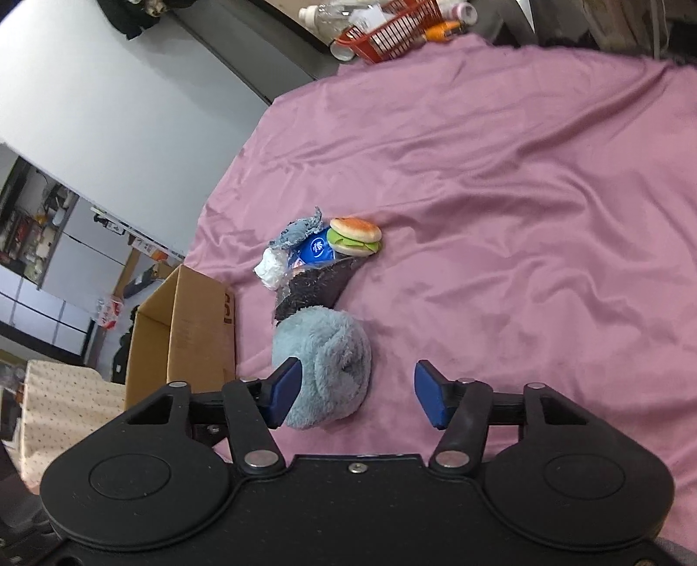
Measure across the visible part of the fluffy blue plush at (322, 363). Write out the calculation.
Physical size ≈ 9.0 cm
Edges: (311, 306), (334, 419)
Apparent size = sqrt((334 - 311)^2 + (419 - 306)^2) = 115 px
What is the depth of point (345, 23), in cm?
57.6
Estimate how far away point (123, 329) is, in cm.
184.6
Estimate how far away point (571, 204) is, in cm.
21.3
